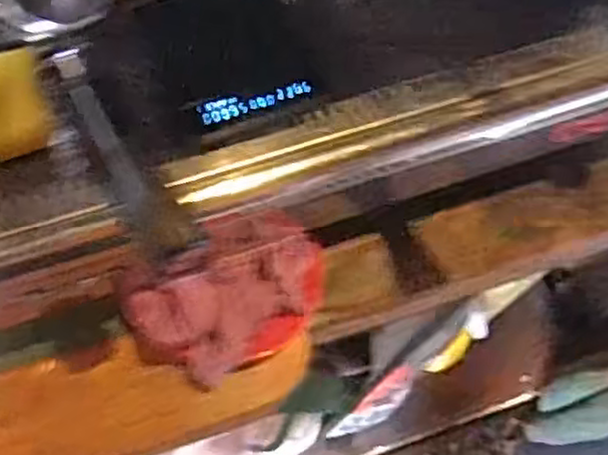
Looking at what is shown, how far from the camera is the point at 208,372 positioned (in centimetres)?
52.4

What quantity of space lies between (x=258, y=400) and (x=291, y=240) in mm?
126

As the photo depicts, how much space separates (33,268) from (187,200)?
0.349ft

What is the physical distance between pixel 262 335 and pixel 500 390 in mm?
1071

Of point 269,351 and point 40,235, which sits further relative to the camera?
point 269,351

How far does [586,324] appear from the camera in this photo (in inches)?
58.69

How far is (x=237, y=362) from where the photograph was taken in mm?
531

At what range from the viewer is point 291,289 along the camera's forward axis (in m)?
0.56

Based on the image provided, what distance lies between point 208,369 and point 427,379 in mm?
988

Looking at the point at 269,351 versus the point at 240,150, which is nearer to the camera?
the point at 240,150

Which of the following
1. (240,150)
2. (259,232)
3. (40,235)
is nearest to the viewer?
(40,235)

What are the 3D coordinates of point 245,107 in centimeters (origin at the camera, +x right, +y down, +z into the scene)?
(-4.1, -7.9, 47.8)

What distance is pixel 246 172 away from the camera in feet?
1.57

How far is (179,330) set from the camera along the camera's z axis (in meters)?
0.51

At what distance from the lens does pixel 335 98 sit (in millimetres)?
509

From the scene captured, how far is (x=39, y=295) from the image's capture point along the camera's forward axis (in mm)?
443

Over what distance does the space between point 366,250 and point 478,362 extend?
0.94 m

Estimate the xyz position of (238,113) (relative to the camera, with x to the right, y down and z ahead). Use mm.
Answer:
(-45, -75, 475)

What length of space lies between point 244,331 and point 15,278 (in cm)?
17.6

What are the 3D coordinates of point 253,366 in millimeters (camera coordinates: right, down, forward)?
(-40, 104, 544)

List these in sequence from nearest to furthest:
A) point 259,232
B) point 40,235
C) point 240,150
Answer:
point 40,235, point 240,150, point 259,232

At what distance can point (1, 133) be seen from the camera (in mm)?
419
